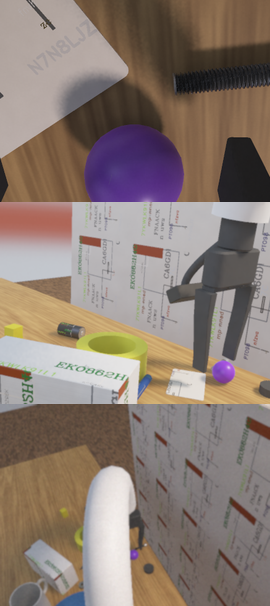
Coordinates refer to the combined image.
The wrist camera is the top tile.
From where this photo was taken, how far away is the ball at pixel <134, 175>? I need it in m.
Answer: 0.108 metres, roughly.
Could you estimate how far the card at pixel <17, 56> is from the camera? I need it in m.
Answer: I'd say 0.121 metres.
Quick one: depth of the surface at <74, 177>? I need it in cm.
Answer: 15.0 centimetres from the camera.
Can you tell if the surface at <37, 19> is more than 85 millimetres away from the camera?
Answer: Yes.
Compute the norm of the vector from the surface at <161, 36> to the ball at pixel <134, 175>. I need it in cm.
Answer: It comes to 4.6 centimetres.
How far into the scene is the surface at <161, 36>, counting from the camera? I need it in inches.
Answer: I'd say 4.6 inches.
